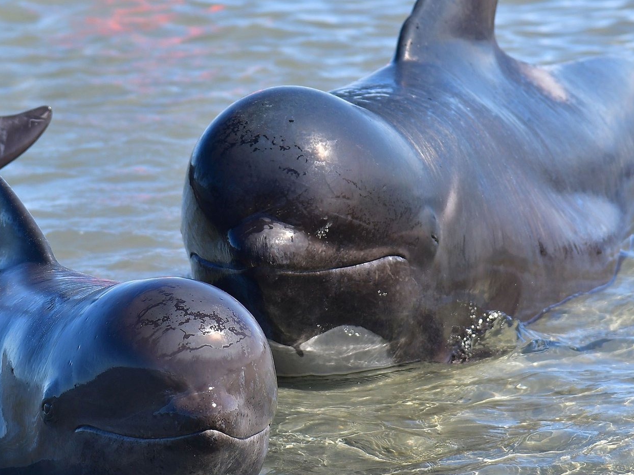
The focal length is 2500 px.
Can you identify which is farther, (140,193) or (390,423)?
(140,193)

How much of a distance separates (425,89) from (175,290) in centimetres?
469

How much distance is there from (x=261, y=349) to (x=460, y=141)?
3.95 m

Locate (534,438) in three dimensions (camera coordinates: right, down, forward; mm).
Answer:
(781, 723, 8986)

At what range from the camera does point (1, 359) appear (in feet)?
26.4

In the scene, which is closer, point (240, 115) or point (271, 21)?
point (240, 115)

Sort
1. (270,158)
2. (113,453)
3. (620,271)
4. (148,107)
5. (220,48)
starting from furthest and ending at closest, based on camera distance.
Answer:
(220,48) > (148,107) > (620,271) > (270,158) > (113,453)

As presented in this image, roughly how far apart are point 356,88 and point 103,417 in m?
4.60

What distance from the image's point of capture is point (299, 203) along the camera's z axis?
8940 mm

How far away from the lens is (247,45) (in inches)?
995

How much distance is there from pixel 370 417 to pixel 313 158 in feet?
3.62

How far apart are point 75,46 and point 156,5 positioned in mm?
4258

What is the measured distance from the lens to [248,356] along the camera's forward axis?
7006 millimetres

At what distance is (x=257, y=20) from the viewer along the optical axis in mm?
27422

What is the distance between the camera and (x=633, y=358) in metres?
10.7

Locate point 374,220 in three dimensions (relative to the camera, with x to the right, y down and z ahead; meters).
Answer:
(0.22, -0.06, 9.31)

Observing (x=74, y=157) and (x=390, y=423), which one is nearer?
(x=390, y=423)

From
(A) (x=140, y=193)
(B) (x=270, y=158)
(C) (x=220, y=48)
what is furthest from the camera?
(C) (x=220, y=48)

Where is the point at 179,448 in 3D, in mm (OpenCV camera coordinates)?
(-379, 582, 6865)

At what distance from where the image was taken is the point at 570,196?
12492mm

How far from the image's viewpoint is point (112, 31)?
88.7 ft

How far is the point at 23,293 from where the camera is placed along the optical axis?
335 inches

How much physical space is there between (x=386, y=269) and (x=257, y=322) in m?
1.39
